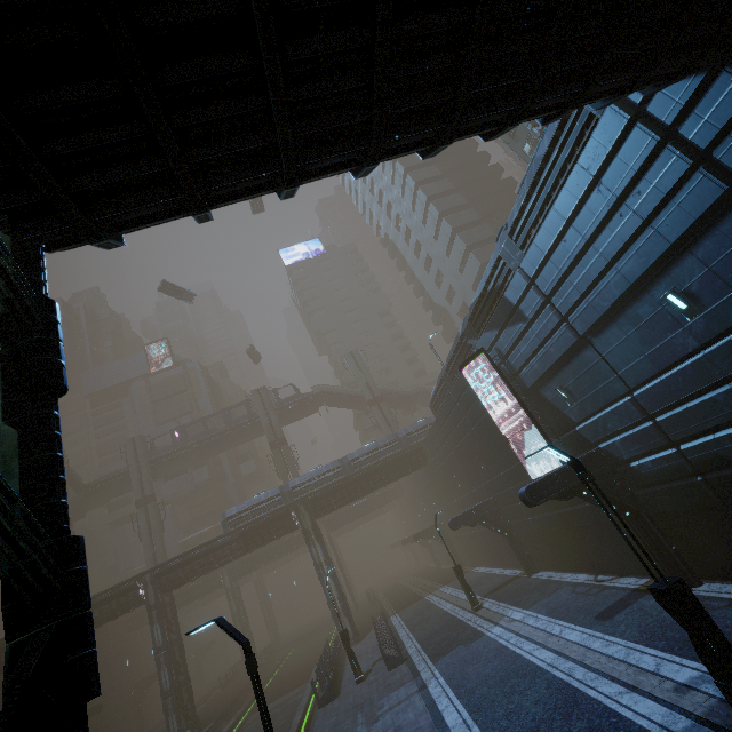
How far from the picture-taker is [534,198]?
1277 centimetres

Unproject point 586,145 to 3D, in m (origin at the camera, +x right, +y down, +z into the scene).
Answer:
(6.05, -6.05, 10.06)

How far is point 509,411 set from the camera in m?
19.2

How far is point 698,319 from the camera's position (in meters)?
9.30

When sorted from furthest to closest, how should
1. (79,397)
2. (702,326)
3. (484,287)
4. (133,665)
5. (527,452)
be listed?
(79,397) > (133,665) > (527,452) > (484,287) > (702,326)

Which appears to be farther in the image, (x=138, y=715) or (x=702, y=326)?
(x=138, y=715)

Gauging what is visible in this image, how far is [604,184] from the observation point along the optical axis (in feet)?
32.7

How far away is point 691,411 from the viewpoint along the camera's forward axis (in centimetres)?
1012

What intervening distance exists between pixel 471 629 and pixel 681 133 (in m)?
21.6

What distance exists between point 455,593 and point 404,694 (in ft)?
49.4

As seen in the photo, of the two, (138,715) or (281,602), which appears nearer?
(138,715)

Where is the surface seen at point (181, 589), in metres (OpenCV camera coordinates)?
(-24.30, 29.42, 48.16)

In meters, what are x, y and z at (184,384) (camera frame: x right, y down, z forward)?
(-32.32, 3.36, 65.25)

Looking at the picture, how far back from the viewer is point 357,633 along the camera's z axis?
3155 centimetres

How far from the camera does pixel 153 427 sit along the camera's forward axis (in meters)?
62.5

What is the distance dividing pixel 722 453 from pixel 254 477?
62243mm

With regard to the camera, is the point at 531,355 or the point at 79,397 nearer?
the point at 531,355

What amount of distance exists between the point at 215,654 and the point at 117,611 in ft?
158

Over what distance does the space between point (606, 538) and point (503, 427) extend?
21.9ft

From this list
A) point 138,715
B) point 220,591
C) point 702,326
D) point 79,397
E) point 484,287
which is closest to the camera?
point 702,326

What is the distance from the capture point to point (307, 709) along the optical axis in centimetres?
2280

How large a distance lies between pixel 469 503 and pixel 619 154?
26403 millimetres

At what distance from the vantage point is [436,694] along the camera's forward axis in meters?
13.9
